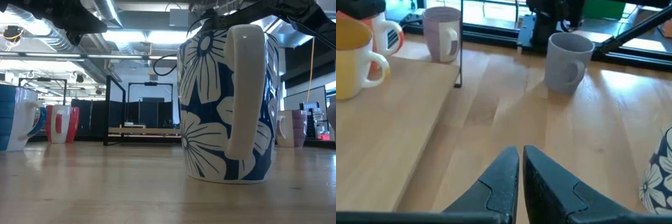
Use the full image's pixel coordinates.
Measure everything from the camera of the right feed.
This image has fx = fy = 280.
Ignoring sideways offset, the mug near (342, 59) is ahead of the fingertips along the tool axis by 10.8 inches.
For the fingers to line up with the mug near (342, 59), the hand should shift 8.5 inches left.
